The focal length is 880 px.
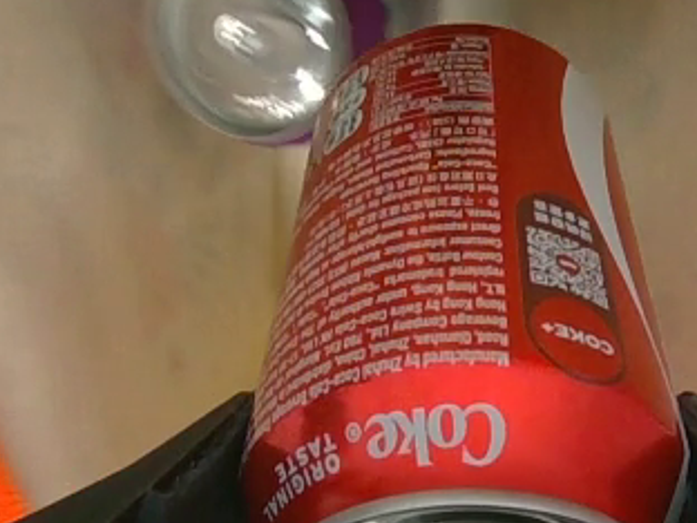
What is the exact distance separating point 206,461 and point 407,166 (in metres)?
0.053

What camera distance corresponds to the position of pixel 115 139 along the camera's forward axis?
25.0 cm

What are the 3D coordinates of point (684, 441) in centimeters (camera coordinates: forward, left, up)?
(11.8, -4.8, -2.6)

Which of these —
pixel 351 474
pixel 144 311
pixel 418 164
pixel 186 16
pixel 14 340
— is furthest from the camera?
pixel 144 311

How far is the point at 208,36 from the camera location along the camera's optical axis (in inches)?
9.26

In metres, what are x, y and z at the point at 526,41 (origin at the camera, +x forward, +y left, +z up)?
(0.166, -0.034, 0.042)

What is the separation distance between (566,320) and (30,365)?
5.53 inches

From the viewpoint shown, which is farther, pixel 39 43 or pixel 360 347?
pixel 39 43

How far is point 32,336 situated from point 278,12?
0.325 ft

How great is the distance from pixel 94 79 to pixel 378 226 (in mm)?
139

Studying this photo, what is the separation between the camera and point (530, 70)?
15.8 centimetres

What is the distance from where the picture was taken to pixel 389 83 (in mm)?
158

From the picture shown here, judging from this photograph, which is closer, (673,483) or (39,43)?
(673,483)

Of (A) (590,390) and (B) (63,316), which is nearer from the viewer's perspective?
(A) (590,390)

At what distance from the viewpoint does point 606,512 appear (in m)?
0.100

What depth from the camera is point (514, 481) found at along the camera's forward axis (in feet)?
0.321

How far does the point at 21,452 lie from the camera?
198 mm

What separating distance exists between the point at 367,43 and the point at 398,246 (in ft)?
0.415

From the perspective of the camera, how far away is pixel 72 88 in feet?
0.762

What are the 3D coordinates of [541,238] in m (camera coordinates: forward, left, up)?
(0.122, -0.028, 0.003)

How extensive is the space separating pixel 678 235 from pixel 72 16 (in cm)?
15.8

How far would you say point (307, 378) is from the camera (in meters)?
0.115

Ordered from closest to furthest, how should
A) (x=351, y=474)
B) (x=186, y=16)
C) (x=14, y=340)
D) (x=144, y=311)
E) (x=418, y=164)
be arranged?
1. (x=351, y=474)
2. (x=418, y=164)
3. (x=14, y=340)
4. (x=186, y=16)
5. (x=144, y=311)
